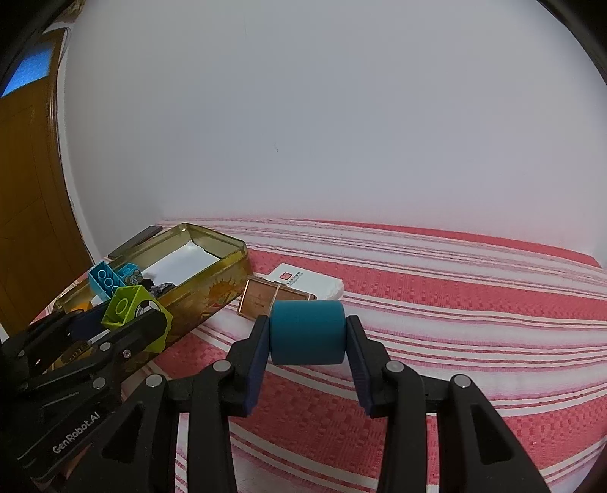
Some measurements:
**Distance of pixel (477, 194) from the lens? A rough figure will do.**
around 0.30 m

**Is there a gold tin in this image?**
yes

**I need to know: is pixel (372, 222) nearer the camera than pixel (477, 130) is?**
no

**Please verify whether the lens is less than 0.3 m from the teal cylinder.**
yes

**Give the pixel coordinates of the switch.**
switch not visible

